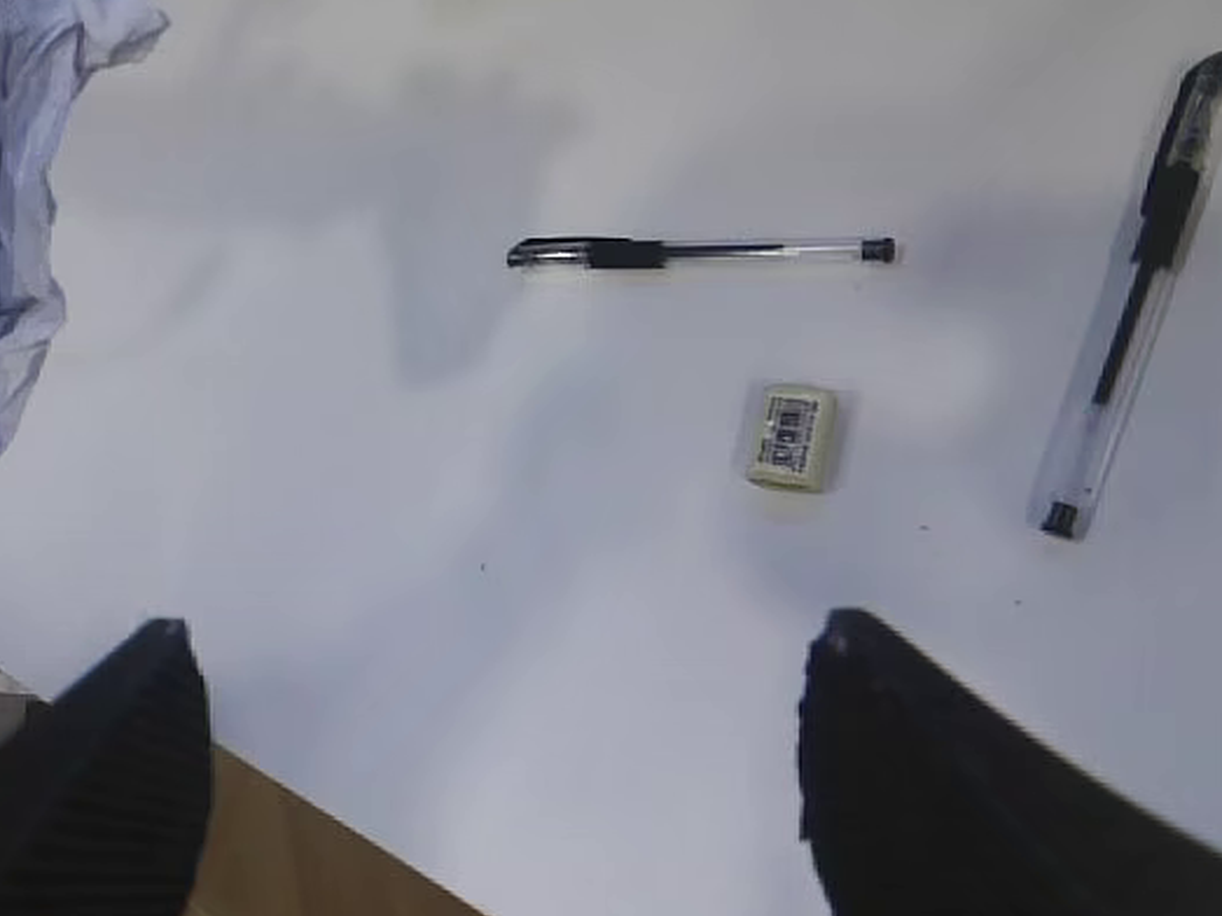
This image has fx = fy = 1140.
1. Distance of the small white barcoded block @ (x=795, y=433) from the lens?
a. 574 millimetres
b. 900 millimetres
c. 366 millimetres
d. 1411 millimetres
c
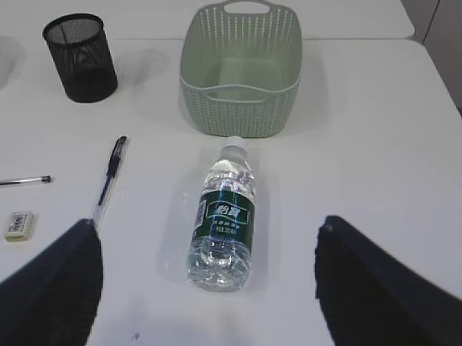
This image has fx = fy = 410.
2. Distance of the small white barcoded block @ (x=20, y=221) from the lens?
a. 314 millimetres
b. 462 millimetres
b
